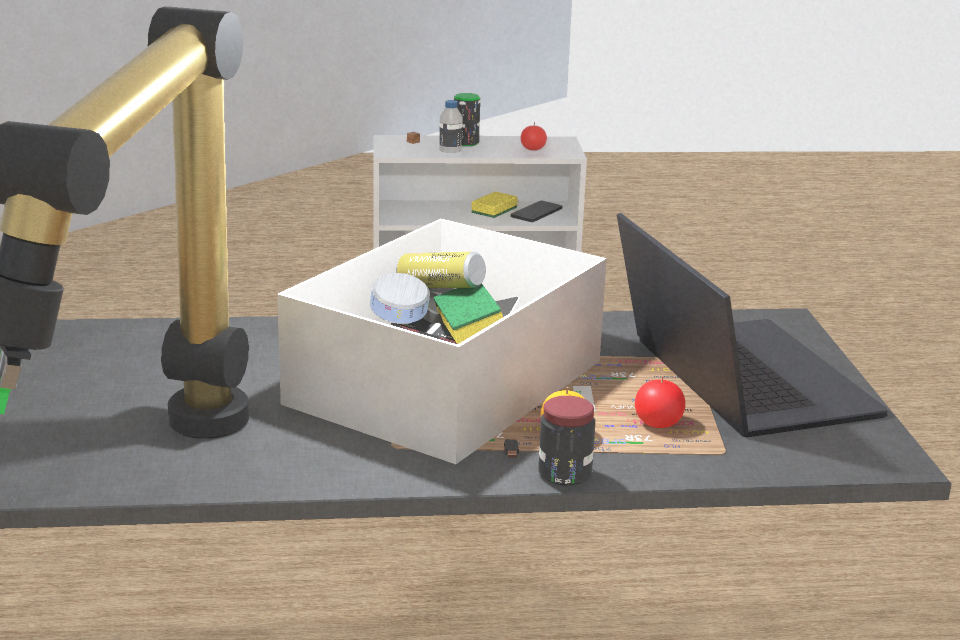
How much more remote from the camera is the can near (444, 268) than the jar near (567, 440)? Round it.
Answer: Approximately 0.3 metres.
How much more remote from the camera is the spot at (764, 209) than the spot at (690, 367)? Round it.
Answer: Approximately 3.8 metres.
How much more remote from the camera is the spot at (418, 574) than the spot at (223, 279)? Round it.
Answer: Approximately 1.4 metres.
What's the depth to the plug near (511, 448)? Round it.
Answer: Approximately 1.9 metres.
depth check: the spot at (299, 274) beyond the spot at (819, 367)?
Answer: Yes.
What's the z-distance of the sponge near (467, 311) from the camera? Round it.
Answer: Approximately 2.0 metres.
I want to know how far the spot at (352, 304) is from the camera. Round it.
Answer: Approximately 2.1 metres.
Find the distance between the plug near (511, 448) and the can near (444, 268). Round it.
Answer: Approximately 0.3 metres.
